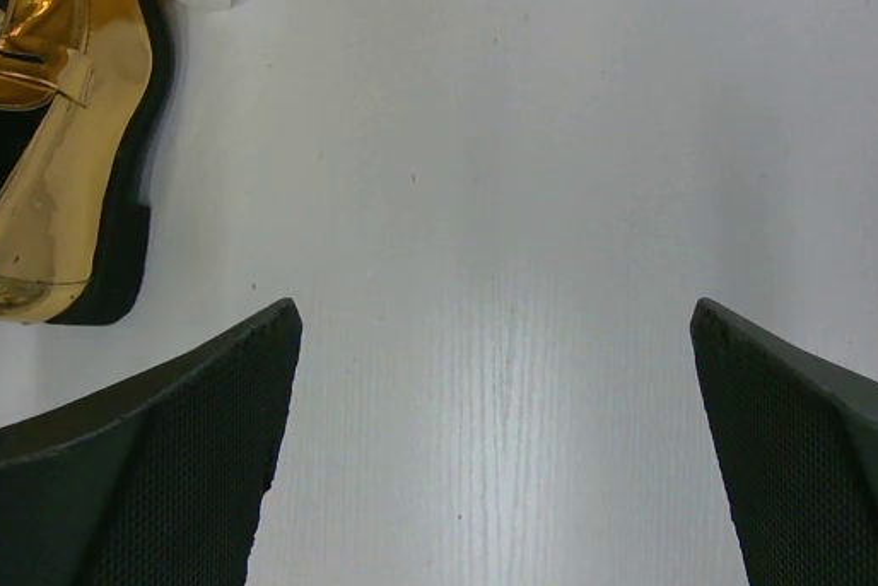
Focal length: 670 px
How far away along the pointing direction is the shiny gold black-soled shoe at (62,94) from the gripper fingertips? 22.1 cm
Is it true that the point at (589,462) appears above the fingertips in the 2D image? no
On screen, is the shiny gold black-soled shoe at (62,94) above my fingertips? yes
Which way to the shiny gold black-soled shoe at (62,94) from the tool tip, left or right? left
